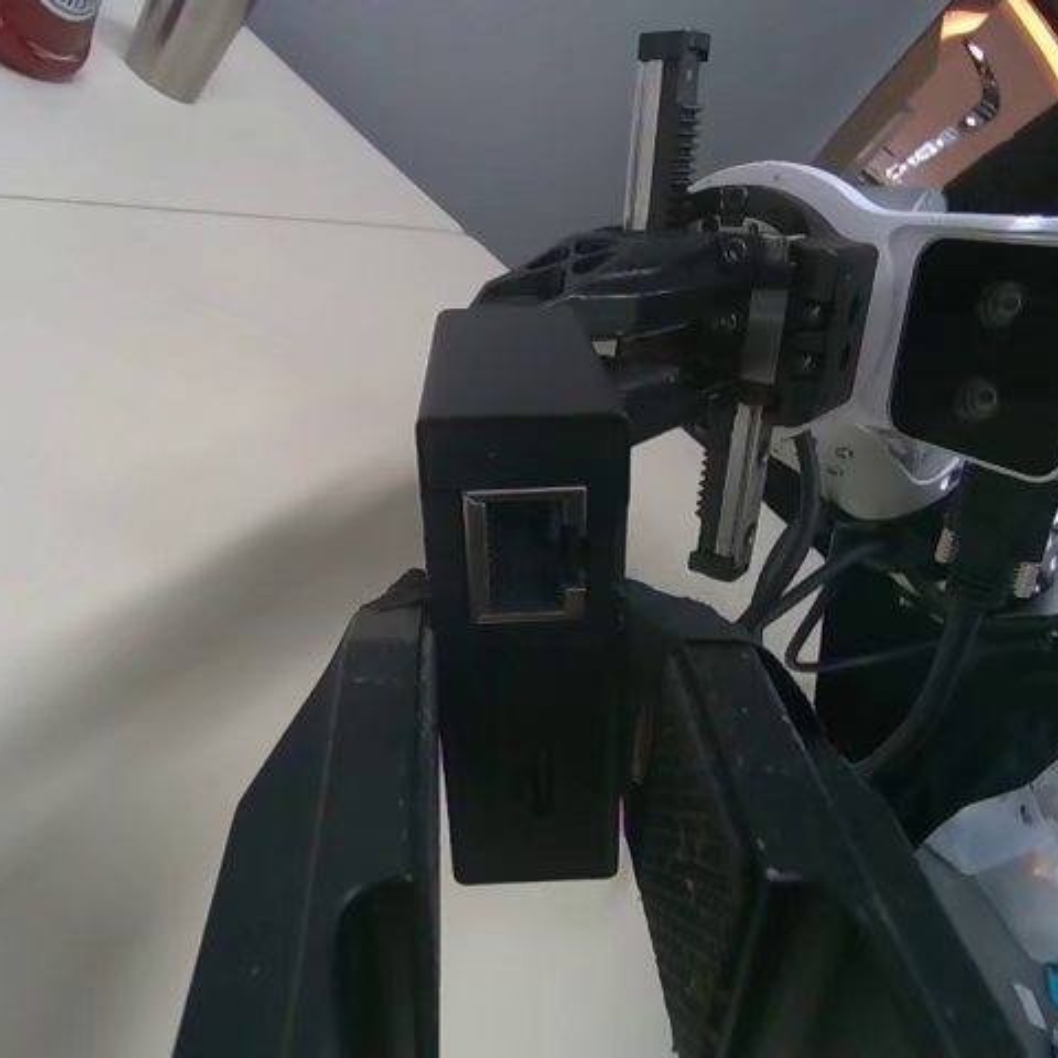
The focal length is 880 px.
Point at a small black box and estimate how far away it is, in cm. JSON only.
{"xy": [521, 430], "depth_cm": 8.2}
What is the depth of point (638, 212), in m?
0.181
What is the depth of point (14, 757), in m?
0.174
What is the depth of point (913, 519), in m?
0.297
